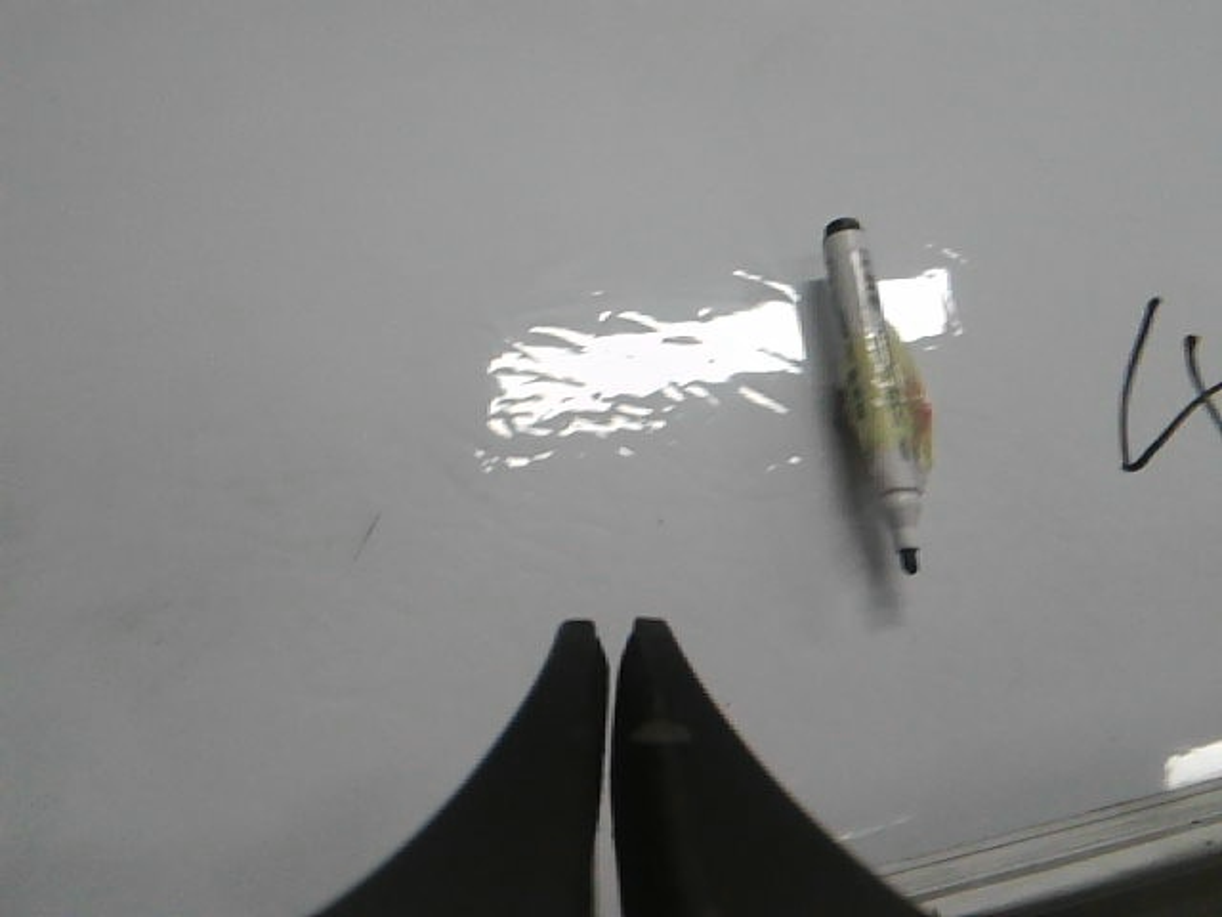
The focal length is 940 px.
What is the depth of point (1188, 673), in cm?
30.3
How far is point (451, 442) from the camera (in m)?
0.317
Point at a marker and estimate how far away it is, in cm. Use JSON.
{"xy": [888, 411], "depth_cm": 30.6}
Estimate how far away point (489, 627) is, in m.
0.295
